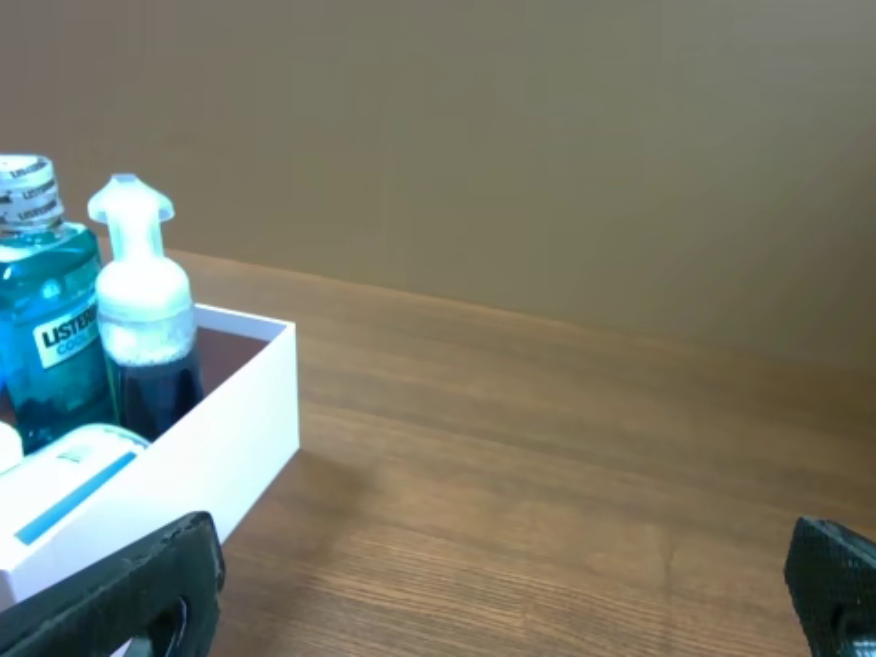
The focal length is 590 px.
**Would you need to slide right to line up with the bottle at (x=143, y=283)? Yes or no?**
No.

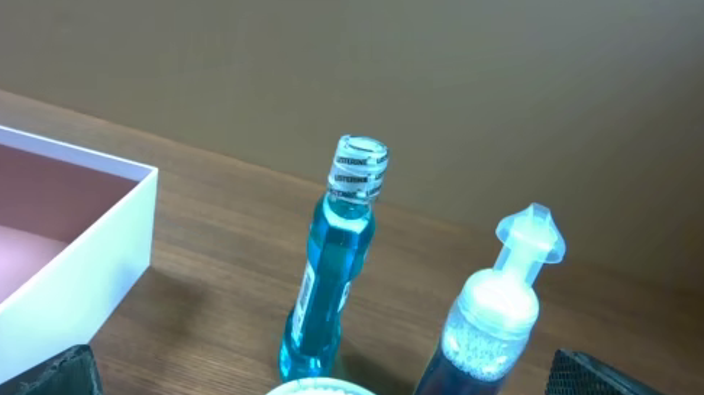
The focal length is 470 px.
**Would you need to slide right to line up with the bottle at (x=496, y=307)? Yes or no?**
Yes.

